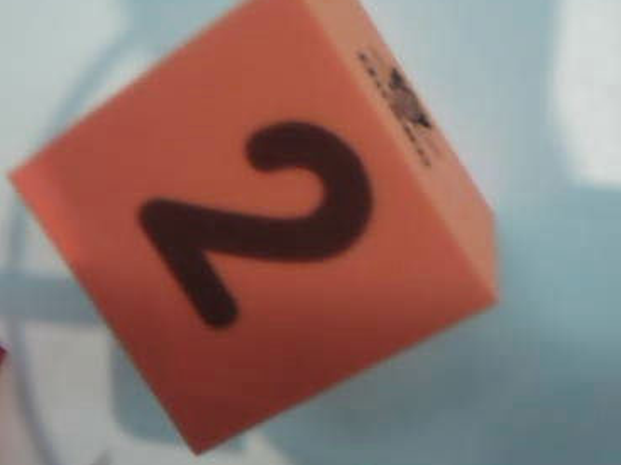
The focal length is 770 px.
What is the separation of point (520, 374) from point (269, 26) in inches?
3.65

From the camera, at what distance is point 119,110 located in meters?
0.107

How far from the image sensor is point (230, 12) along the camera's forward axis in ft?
0.330

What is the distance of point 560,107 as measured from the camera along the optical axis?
14.3cm

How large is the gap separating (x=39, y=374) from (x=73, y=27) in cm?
8.0

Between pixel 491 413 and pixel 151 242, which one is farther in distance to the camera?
pixel 491 413

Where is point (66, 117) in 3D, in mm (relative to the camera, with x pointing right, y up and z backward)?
(-52, 25, -164)

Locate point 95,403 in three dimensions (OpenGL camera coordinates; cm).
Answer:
(-5.0, -3.9, -17.9)

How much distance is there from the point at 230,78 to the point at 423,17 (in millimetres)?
56

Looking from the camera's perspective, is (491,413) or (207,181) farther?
(491,413)

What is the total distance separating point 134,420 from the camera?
17.8cm

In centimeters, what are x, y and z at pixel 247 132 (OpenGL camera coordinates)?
(-0.9, 1.4, -10.4)

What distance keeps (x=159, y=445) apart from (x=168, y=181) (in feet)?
0.299

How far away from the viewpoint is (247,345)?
0.111 metres

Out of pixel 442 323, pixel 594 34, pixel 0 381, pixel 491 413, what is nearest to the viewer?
pixel 442 323

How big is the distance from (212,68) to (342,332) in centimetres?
4.0

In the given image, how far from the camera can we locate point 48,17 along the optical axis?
0.522ft

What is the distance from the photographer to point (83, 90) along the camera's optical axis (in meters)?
0.161

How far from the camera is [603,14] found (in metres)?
0.137

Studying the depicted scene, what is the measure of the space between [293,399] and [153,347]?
0.073 feet

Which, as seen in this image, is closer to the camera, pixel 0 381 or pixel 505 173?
pixel 505 173

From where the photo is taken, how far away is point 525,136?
5.72 inches

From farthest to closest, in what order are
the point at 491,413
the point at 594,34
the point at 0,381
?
the point at 0,381
the point at 491,413
the point at 594,34
